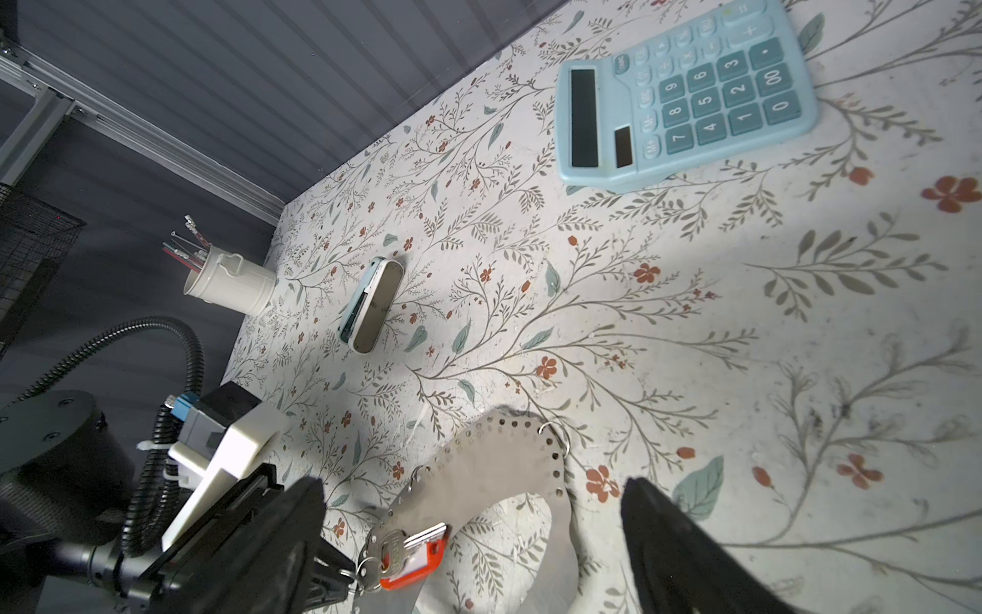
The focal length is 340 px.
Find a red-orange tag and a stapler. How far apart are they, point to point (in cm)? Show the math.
Red-orange tag: pixel (420, 558), depth ≈ 23.5 cm
Stapler: pixel (372, 306), depth ≈ 38.1 cm
Difference across the image ≈ 17.5 cm
Depth difference = 38.1 - 23.5 = 14.6 cm
Distance = √(difference across the image² + depth difference²) = √(17.5² + 14.6²) = 22.8 cm
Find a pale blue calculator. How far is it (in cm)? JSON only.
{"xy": [686, 96], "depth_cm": 23.2}
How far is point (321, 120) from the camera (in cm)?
62.4
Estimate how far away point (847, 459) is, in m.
0.147
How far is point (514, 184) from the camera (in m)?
0.341
